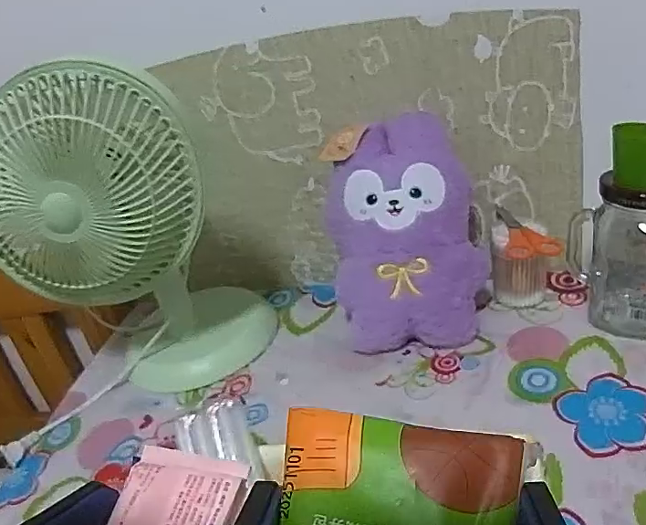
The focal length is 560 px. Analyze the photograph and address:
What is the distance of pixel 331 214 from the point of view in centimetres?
52.5

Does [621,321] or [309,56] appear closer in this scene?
[621,321]

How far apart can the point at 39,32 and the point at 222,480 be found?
629mm

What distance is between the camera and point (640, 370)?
15.99 inches

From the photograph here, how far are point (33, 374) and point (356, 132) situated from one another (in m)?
0.621

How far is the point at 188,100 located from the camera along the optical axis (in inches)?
23.03

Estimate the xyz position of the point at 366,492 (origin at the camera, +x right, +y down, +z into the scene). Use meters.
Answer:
(0.008, 0.044, 0.102)

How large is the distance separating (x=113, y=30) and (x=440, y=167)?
38.7 centimetres

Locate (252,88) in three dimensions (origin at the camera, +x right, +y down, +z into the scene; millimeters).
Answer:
(-76, -183, 567)

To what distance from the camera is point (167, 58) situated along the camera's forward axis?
0.567m

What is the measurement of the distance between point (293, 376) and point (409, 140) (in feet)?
0.800

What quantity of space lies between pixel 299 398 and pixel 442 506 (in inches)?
15.18

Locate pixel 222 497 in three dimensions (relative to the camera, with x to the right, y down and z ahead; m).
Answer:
(-0.029, 0.062, 0.141)

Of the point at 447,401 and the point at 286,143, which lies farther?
the point at 286,143

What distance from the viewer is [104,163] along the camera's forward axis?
0.391 meters

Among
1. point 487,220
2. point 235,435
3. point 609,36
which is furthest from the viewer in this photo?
point 487,220

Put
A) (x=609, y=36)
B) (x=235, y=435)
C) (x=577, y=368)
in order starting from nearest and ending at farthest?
(x=235, y=435) → (x=577, y=368) → (x=609, y=36)

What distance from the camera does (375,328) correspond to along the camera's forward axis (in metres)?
0.494

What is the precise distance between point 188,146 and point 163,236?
0.245 feet

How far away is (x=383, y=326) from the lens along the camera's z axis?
0.491m

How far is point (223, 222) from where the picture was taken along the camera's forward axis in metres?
0.643

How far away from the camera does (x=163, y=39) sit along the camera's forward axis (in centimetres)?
55.7

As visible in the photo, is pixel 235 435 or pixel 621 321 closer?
pixel 235 435
